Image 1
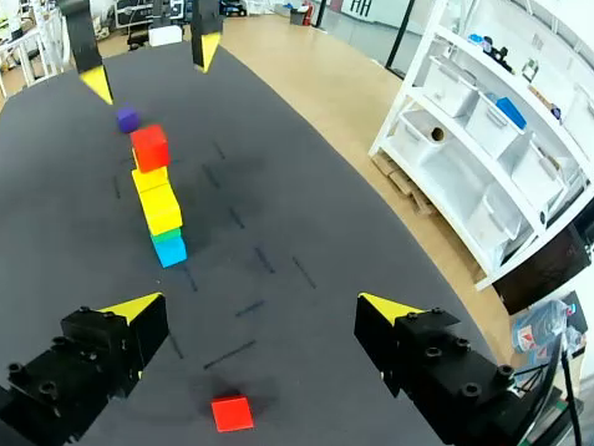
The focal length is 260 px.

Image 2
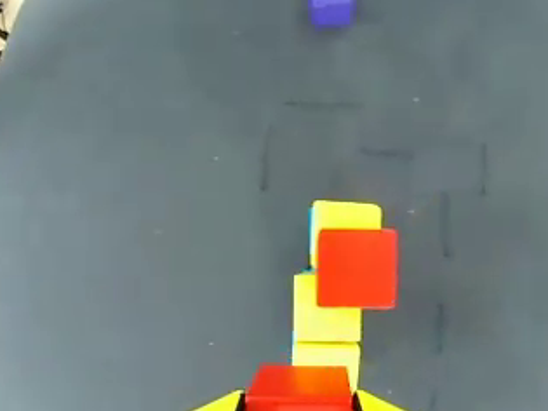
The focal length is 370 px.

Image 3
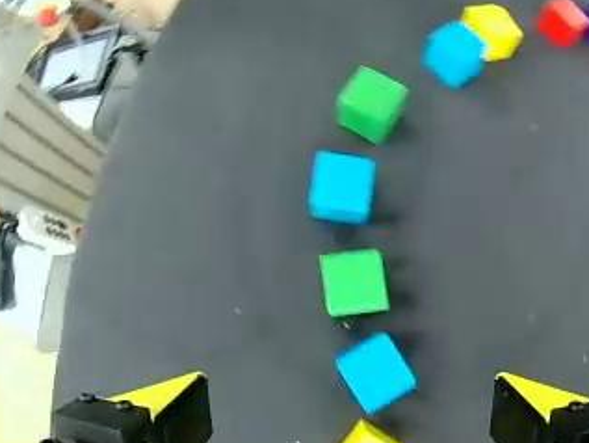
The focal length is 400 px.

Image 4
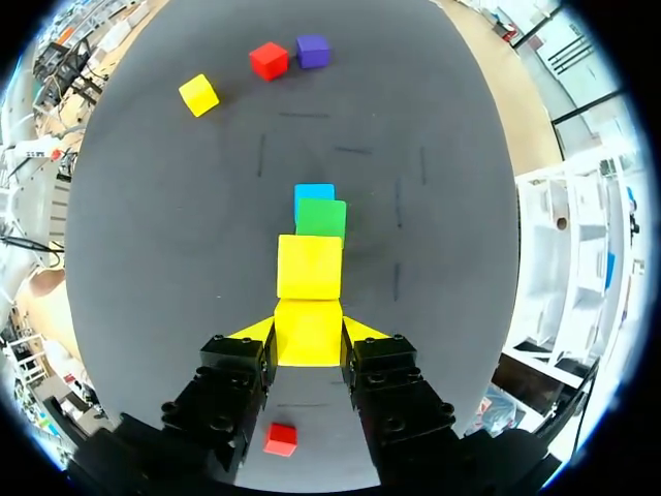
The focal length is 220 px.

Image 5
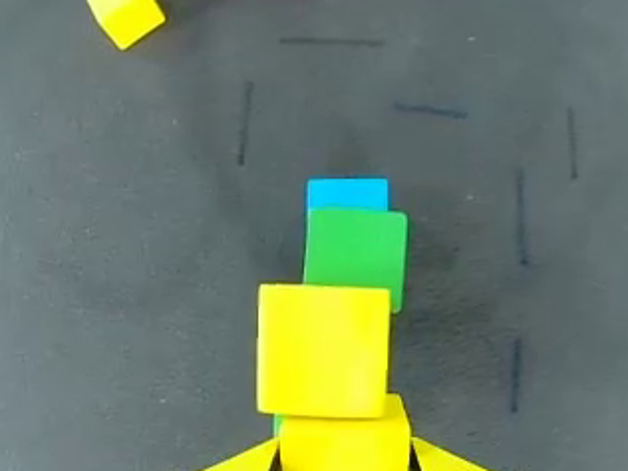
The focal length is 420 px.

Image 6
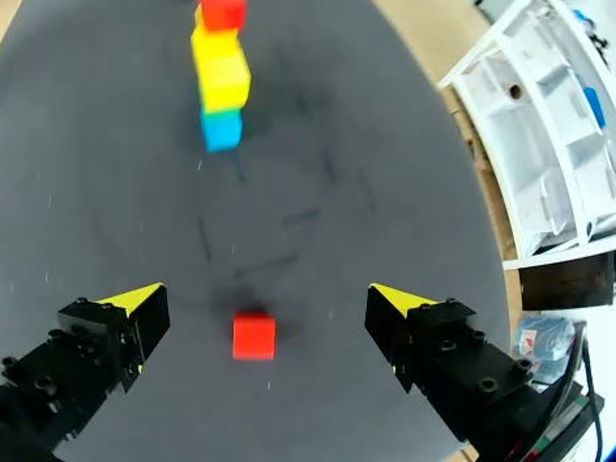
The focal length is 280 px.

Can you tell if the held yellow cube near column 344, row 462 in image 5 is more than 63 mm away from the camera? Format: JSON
{"result": true}
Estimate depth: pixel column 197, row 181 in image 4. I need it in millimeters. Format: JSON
{"result_mm": 182}
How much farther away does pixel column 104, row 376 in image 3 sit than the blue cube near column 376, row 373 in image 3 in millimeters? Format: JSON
{"result_mm": 43}
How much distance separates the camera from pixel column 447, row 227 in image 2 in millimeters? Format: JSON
{"result_mm": 241}
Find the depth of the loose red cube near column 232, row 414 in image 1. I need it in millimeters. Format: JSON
{"result_mm": 176}
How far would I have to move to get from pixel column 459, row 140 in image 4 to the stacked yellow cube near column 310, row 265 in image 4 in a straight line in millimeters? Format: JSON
{"result_mm": 244}
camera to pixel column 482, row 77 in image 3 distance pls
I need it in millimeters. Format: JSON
{"result_mm": 248}
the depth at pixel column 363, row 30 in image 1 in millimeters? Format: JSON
{"result_mm": 2763}
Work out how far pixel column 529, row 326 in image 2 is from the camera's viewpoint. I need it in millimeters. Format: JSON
{"result_mm": 221}
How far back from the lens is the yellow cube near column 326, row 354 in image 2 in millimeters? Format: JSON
{"result_mm": 155}
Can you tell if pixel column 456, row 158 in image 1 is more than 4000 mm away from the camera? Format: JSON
{"result": false}
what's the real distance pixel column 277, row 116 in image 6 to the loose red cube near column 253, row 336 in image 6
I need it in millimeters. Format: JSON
{"result_mm": 203}
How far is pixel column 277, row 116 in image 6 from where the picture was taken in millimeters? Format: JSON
{"result_mm": 257}
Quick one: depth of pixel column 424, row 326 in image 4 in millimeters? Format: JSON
{"result_mm": 197}
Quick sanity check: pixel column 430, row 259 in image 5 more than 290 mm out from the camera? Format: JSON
{"result": false}
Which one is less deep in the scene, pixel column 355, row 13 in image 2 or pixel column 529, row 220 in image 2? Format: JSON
{"result": "pixel column 529, row 220 in image 2"}
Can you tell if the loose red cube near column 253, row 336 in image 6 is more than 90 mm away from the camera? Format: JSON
{"result": true}
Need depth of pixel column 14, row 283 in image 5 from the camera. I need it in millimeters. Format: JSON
{"result_mm": 193}
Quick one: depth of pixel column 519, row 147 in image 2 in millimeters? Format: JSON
{"result_mm": 242}
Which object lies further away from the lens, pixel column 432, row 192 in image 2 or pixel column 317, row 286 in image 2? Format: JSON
{"result": "pixel column 432, row 192 in image 2"}
